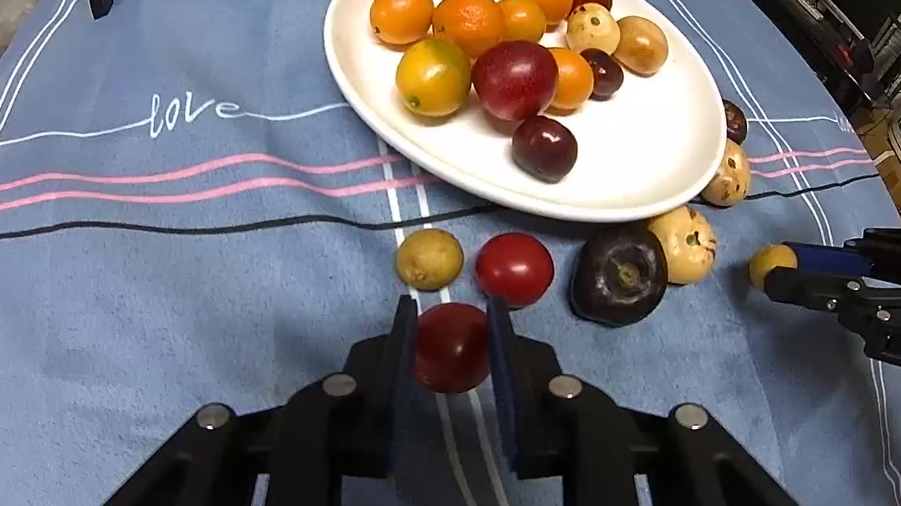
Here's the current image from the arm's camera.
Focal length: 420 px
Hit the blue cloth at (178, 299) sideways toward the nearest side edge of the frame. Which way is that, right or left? Left
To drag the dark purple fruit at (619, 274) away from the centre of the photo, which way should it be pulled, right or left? Right
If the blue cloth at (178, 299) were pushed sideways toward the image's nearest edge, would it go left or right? Left
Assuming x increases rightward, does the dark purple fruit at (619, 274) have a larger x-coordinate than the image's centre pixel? Yes
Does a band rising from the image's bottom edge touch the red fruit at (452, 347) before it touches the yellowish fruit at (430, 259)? Yes
